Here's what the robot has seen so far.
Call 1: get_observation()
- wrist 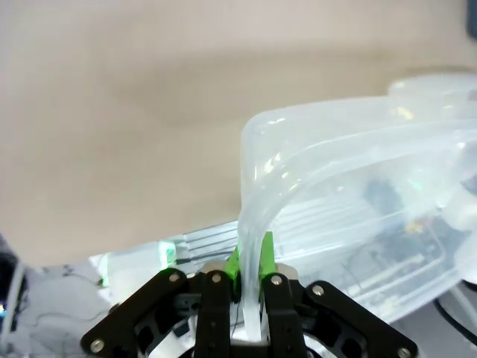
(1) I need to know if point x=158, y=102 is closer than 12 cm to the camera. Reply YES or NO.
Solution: NO.
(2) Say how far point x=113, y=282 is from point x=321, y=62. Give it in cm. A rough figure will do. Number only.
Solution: 53
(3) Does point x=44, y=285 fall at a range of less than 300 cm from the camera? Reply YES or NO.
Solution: YES.
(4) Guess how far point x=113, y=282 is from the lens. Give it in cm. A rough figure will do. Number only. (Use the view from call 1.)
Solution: 48
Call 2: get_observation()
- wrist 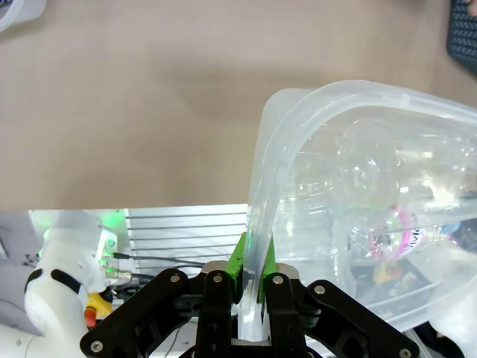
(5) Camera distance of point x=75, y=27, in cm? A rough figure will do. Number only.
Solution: 25
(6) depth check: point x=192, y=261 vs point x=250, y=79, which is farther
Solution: point x=192, y=261
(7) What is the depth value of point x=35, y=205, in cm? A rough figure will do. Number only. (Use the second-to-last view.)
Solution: 32
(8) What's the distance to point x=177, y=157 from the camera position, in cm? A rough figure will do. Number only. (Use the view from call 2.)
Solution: 36
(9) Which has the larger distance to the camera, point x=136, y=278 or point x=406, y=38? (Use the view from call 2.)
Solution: point x=136, y=278
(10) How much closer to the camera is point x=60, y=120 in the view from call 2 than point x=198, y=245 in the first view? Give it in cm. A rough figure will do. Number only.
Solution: 34
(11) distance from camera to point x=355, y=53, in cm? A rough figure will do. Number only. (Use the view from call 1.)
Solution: 32
